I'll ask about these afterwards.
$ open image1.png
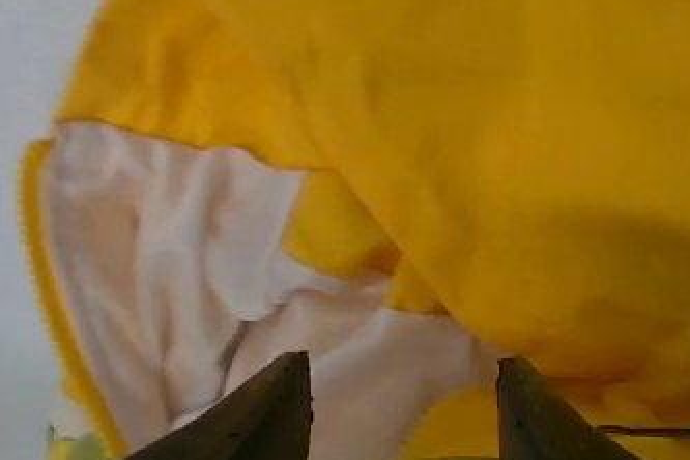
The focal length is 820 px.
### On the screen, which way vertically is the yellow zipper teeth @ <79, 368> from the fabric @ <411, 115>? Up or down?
Down.

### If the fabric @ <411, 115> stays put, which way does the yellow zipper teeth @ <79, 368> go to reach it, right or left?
Right.

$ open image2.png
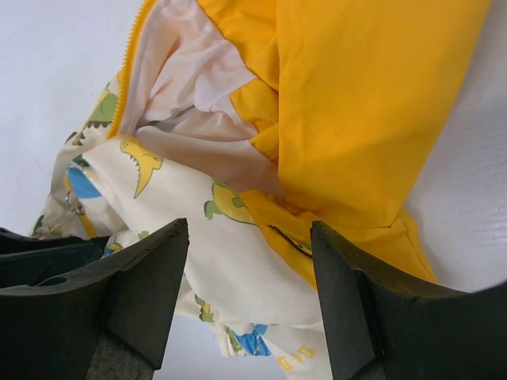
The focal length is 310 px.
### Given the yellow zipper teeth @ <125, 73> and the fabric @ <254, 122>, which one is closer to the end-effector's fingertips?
The fabric.

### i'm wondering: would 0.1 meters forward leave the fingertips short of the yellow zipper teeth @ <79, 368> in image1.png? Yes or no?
No.

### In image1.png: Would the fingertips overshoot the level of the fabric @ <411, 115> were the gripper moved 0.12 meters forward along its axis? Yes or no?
Yes.

